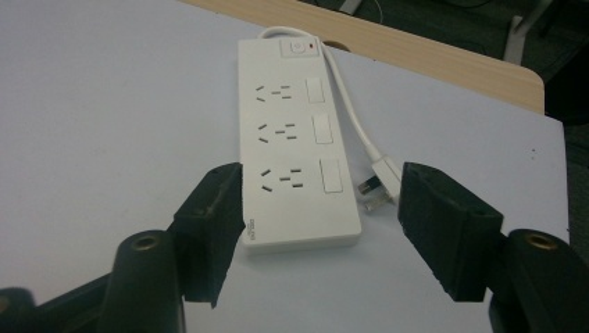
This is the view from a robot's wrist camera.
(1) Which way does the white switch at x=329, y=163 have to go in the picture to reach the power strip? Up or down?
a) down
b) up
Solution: a
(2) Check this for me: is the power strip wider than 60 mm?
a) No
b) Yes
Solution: b
